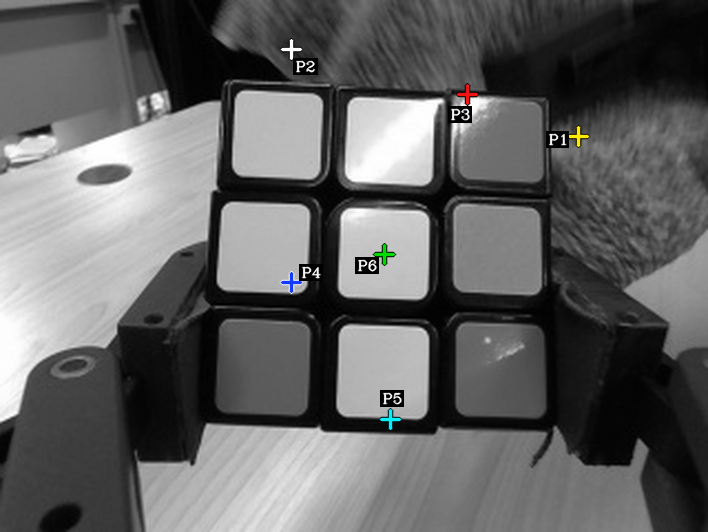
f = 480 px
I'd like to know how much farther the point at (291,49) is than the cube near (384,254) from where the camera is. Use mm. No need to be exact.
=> 45 mm
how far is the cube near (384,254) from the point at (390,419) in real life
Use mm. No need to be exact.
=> 28 mm
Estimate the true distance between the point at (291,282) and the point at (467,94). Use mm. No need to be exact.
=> 46 mm
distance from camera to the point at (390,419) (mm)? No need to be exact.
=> 82 mm
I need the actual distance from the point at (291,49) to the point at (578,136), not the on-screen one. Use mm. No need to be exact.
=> 82 mm
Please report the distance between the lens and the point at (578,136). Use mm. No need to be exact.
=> 136 mm
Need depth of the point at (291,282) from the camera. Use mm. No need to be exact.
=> 83 mm
